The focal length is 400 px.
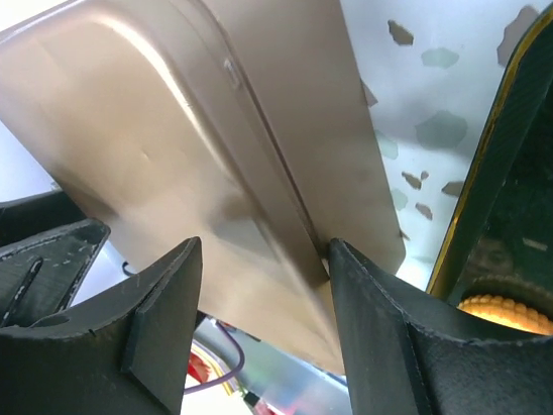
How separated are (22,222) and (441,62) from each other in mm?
267

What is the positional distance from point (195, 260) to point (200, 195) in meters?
0.022

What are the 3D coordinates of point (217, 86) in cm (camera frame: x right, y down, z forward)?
(-1.5, -3.0, 9.9)

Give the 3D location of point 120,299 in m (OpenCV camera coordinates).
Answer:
(-0.034, 0.020, 0.087)

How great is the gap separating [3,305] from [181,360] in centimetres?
13.9

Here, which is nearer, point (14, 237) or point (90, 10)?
point (90, 10)

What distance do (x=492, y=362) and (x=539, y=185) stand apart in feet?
0.359

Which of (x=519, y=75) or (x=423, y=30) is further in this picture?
(x=423, y=30)

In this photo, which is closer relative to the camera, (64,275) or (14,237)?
(64,275)

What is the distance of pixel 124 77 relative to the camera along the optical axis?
0.101 m

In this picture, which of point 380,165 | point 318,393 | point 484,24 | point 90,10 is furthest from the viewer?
point 318,393

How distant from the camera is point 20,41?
0.409 ft

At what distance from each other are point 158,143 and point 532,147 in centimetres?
11.7

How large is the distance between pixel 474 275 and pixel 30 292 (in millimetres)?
219

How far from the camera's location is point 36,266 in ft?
0.652

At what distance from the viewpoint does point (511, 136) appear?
0.392ft

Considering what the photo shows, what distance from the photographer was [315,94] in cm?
12.9

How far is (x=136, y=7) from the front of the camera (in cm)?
8.9

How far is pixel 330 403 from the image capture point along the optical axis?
0.522 metres

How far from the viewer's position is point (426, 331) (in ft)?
0.213

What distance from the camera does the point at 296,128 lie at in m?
0.124

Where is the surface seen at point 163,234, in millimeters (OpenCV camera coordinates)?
(-51, 12, 179)

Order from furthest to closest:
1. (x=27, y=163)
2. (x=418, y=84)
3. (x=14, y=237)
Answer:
(x=27, y=163) → (x=14, y=237) → (x=418, y=84)
